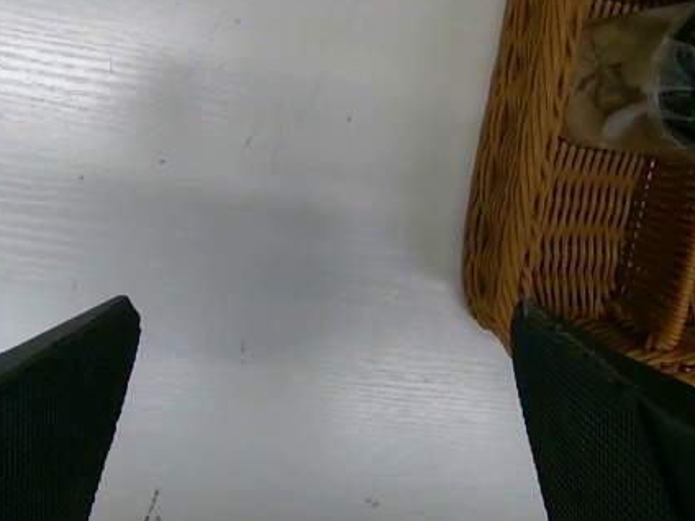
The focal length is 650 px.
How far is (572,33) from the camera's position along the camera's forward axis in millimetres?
272

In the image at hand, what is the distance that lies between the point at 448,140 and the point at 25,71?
0.198 metres

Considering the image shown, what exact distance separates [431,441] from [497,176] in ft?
0.508

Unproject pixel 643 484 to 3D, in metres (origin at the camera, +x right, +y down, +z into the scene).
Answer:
(0.037, 0.028, 0.081)

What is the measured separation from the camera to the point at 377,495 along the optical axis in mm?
366

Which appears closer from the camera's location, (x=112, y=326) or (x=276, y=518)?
(x=112, y=326)

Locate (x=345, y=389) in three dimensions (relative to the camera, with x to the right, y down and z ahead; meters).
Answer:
(-0.001, 0.068, 0.345)

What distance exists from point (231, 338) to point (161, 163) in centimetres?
9.2

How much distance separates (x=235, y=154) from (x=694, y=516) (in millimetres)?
259

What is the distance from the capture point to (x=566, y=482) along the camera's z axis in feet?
0.359

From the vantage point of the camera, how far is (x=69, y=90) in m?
0.273

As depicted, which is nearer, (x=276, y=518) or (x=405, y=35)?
(x=405, y=35)

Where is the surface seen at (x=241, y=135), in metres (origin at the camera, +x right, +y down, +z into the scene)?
(-0.049, -0.059, 0.298)

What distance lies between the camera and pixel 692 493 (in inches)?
2.72

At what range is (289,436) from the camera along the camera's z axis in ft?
1.123

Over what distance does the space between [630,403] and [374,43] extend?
25.3 centimetres

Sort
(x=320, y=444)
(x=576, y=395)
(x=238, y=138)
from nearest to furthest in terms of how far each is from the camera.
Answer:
(x=576, y=395) < (x=238, y=138) < (x=320, y=444)

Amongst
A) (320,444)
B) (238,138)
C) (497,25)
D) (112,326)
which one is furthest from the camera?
(320,444)

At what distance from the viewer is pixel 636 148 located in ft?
0.938

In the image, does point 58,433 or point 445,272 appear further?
point 445,272

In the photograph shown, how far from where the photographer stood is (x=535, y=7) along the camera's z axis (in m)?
0.296

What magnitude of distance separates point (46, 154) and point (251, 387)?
0.147 meters

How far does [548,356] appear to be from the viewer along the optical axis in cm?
11.8
